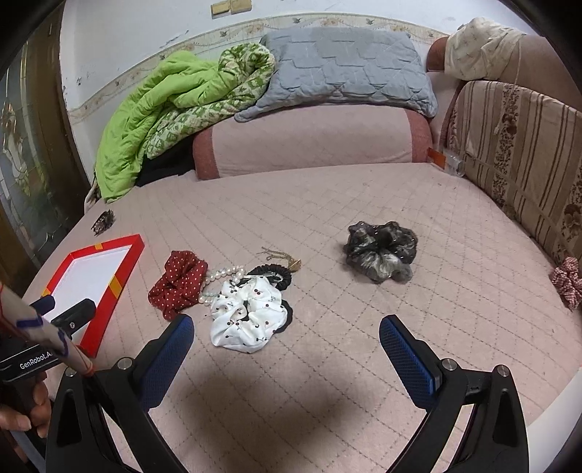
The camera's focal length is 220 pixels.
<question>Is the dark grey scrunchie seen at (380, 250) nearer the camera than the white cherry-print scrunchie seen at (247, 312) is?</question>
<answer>No</answer>
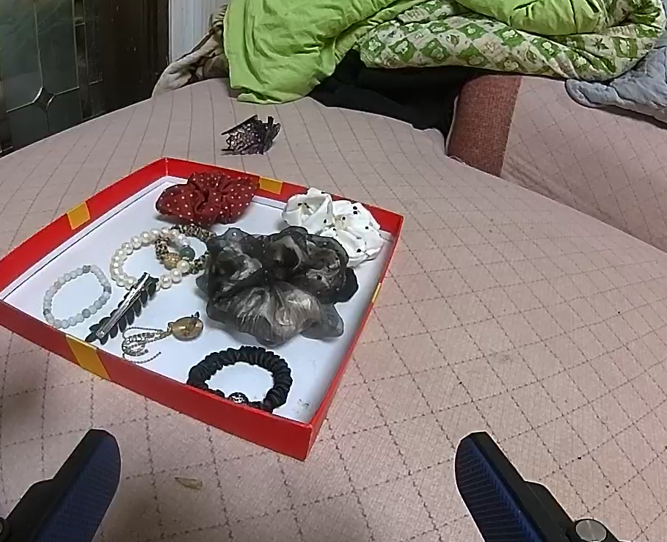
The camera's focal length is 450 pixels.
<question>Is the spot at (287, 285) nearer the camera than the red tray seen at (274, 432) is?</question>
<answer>No</answer>
